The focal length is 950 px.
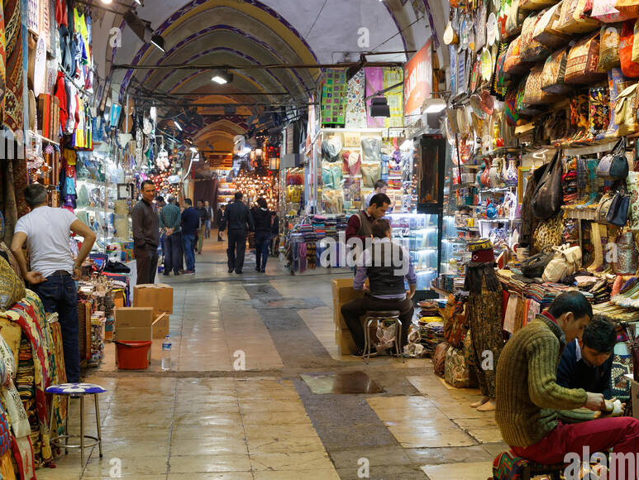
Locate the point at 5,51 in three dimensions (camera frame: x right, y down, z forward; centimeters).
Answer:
(-219, -131, 683)

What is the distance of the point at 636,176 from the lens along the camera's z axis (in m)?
5.34

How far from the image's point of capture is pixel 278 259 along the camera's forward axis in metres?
23.0

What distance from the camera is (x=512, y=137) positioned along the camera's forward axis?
8006mm

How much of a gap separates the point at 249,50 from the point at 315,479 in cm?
2289

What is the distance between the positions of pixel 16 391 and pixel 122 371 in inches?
132

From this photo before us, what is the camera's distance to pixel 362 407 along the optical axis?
6479 mm

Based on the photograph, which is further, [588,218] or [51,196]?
[51,196]

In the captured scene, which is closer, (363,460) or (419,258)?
(363,460)

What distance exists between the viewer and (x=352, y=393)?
22.8 ft

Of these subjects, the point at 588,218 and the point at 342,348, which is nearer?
the point at 588,218

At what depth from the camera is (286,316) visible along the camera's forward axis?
11561 millimetres

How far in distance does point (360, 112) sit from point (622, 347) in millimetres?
14717

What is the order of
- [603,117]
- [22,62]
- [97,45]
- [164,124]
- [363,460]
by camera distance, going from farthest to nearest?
1. [164,124]
2. [97,45]
3. [22,62]
4. [603,117]
5. [363,460]

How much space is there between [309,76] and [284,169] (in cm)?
745

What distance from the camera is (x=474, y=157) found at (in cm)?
935

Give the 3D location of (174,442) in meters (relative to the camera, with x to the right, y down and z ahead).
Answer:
(-0.84, 1.18, 5.52)

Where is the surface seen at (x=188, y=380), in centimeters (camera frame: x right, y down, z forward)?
(-102, 110, 744)

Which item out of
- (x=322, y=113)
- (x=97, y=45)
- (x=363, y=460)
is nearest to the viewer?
(x=363, y=460)

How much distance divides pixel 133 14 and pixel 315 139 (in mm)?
6966

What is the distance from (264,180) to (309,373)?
3017 cm

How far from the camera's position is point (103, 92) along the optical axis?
15.6m

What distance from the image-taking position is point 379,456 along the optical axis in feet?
17.1
